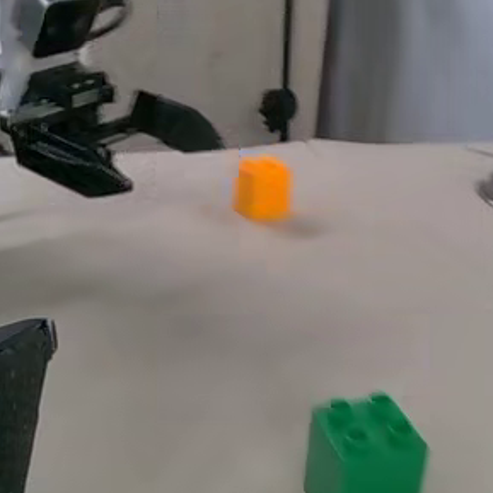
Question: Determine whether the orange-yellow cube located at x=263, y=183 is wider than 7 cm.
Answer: nope

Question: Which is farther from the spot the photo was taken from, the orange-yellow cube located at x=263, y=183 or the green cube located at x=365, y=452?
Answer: orange-yellow cube

